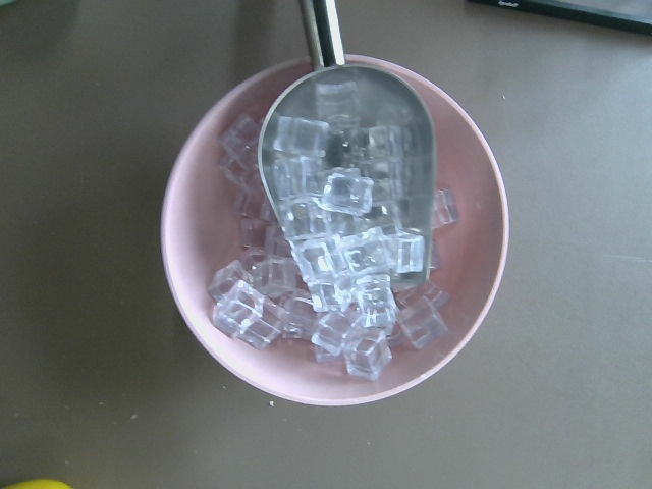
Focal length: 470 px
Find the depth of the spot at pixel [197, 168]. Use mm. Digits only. 270
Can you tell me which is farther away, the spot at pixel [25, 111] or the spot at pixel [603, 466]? spot at pixel [603, 466]
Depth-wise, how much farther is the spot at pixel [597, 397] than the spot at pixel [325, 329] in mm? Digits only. 121
